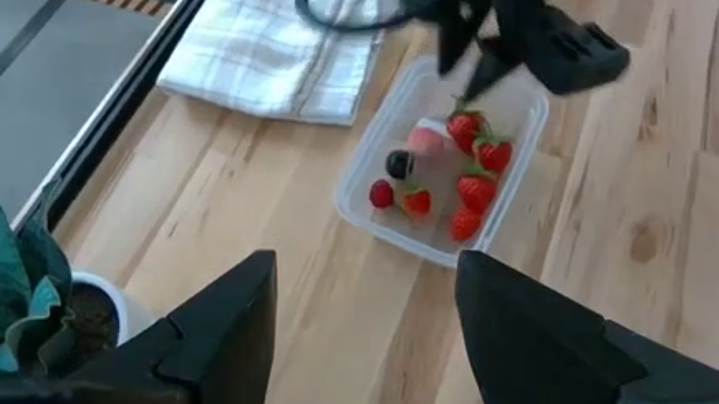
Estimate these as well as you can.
**Question:** If y counts upward from the bottom of the image, does max(y of the small strawberry seen at [466, 221], y of the dark round berry seen at [400, 158]) equal the y of the small strawberry seen at [466, 221]?
**Answer:** no

**Question:** From the wrist camera's view, which side of the small strawberry seen at [466, 221] faces away from the gripper: right or left?
**Answer:** right

**Question:** In a left-right flipped copy of this image, is the gripper to the left or right of the small strawberry seen at [466, 221]?
**Answer:** right

